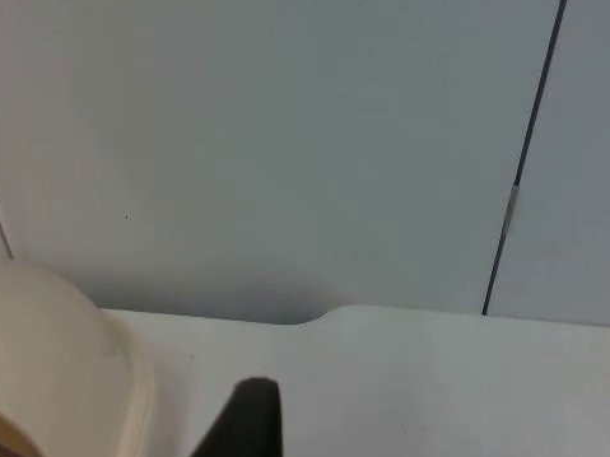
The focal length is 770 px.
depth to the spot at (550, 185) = 54 cm
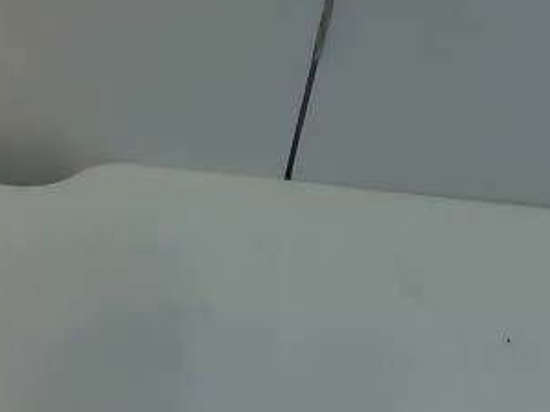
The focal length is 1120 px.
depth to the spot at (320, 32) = 62 cm
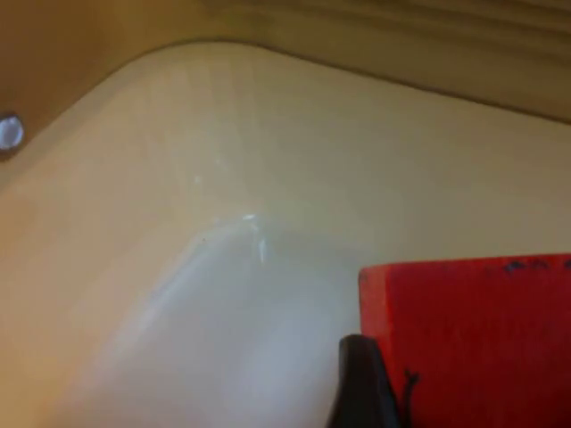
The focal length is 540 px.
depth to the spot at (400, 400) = 9 cm
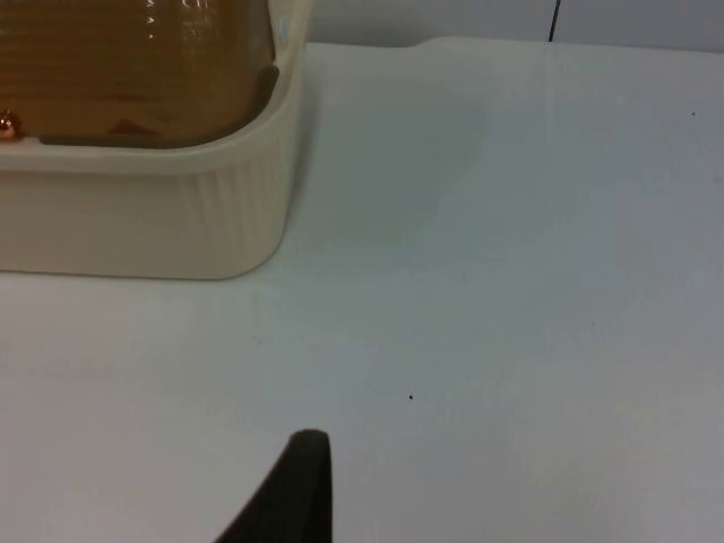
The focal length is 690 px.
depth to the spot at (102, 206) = 44 cm
